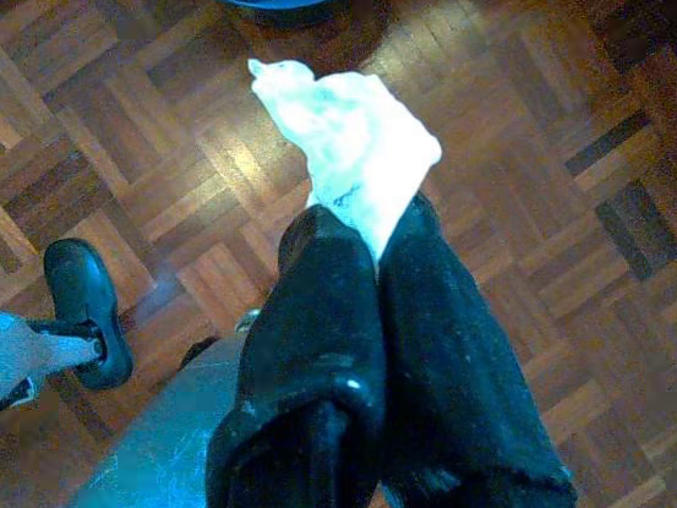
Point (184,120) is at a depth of 62.5 cm.
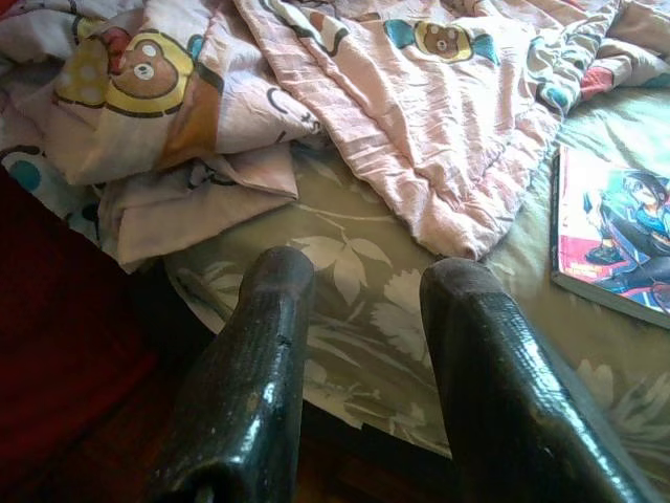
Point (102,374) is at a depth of 61.3 cm.
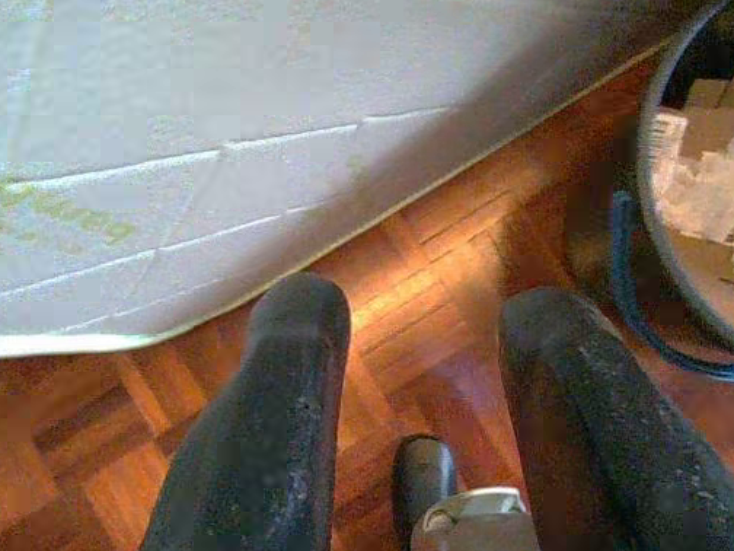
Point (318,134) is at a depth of 34.2 cm.
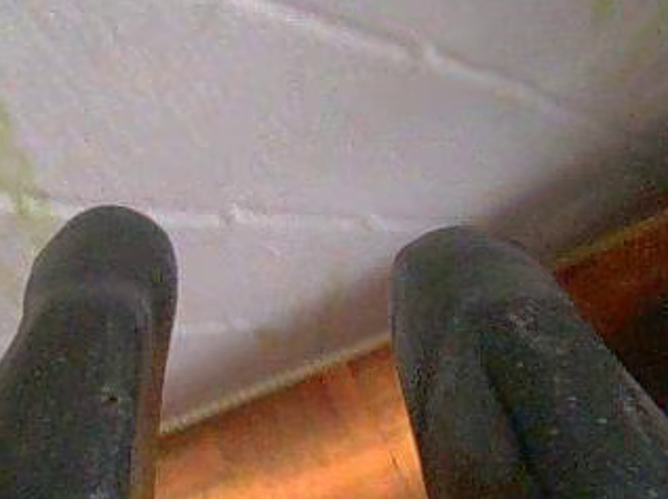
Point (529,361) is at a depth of 7.2 cm.
